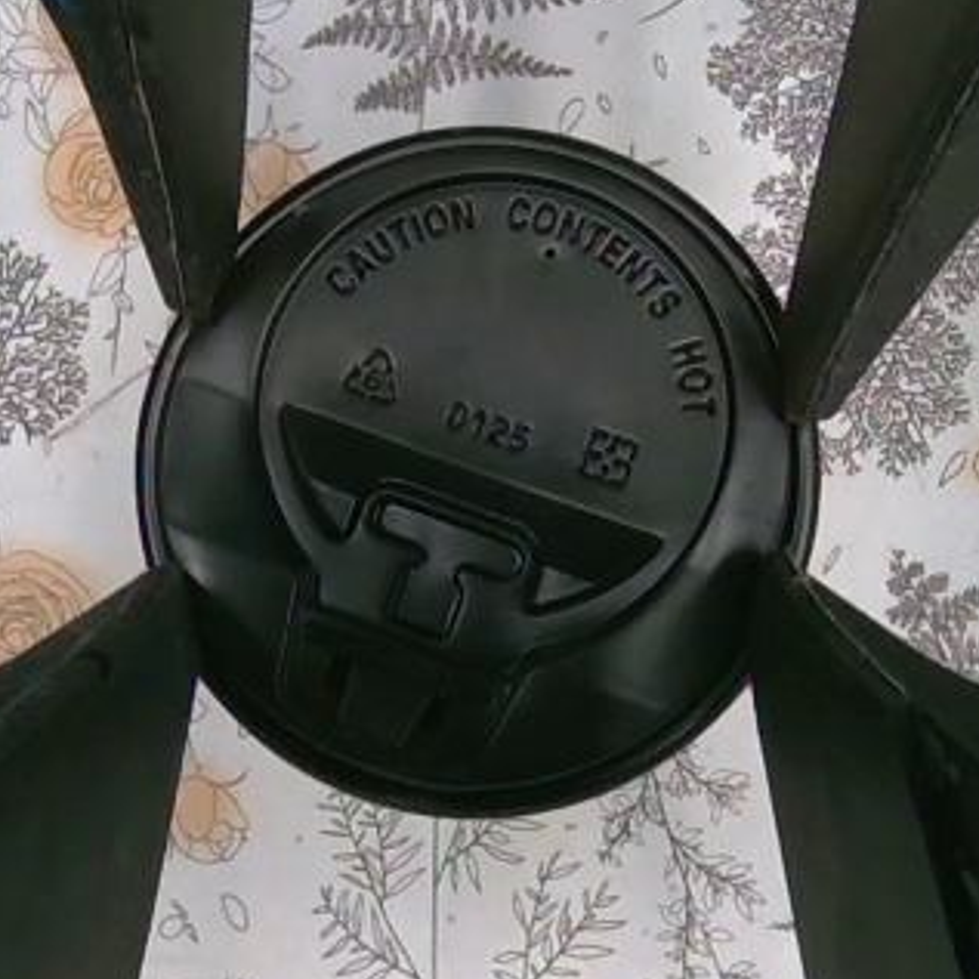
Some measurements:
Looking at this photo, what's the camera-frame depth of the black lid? The black lid lies at roughly 14.8 cm from the camera.
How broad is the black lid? To fit around the black lid, the fingers should spread 7.9 cm.
